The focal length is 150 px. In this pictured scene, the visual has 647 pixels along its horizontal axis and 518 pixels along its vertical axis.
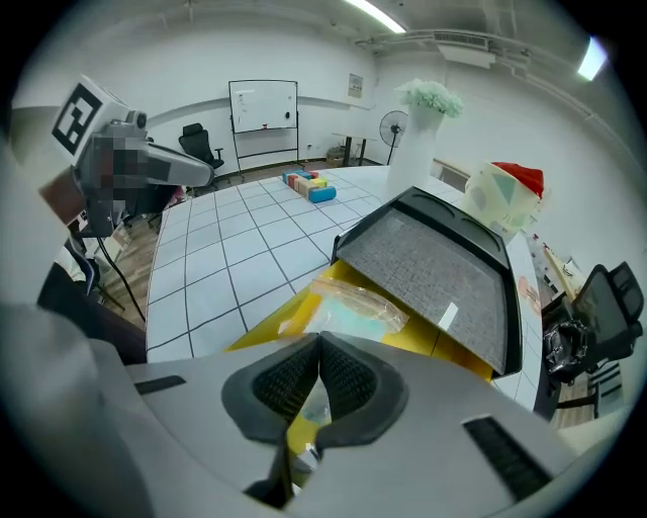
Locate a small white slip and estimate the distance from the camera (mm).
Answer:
(447, 315), 104 mm

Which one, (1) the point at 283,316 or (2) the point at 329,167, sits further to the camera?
(2) the point at 329,167

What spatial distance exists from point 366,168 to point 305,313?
69.9 centimetres

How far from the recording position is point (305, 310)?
13.1cm

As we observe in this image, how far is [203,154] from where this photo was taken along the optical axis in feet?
5.966

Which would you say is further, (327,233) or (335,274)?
(327,233)

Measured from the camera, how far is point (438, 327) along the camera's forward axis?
0.321ft

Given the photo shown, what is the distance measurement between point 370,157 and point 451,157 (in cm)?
207.6

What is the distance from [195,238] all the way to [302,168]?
10.758ft

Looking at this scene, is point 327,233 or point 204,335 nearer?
point 204,335

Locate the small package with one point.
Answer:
[354, 307]

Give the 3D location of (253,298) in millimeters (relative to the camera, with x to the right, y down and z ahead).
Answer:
(-83, 51, 172)

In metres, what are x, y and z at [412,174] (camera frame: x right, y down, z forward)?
(0.195, -0.175, 0.275)

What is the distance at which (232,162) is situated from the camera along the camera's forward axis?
7.651ft

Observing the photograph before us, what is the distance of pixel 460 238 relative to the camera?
168 mm

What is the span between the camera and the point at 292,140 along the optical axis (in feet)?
8.696

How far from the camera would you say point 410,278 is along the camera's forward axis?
0.129 metres

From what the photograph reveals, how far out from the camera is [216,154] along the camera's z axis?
2072 millimetres

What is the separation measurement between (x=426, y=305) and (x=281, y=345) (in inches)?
4.58
